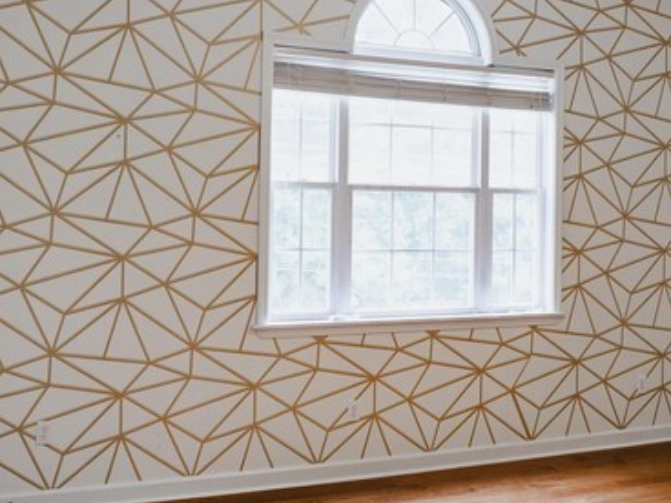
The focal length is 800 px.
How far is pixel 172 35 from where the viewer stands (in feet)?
13.4

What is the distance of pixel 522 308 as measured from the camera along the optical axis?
16.4 ft

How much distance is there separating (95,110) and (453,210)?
211 centimetres

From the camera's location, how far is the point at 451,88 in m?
4.68

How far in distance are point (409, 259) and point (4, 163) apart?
2.23 meters

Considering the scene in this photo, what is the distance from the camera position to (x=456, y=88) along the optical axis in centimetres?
469

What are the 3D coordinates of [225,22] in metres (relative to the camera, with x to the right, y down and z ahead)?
(-0.58, -1.20, 4.18)

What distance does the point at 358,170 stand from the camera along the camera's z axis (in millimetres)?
4573

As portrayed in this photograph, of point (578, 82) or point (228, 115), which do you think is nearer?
point (228, 115)

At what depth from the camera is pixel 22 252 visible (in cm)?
392

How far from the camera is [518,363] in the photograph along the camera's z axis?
490 centimetres

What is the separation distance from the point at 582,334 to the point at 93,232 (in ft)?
9.87

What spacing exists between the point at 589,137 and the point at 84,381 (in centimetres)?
330

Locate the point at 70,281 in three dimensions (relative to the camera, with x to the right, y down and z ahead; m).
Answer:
(-1.29, 0.14, 4.00)

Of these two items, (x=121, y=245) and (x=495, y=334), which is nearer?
(x=121, y=245)

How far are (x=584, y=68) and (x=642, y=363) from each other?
6.49ft

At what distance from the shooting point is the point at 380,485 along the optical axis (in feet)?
14.6

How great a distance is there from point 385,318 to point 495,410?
925mm

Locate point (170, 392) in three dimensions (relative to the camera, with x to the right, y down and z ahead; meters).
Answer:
(-0.84, 0.71, 4.19)

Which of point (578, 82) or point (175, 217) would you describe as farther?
point (578, 82)

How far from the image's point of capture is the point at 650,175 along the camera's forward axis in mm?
5196
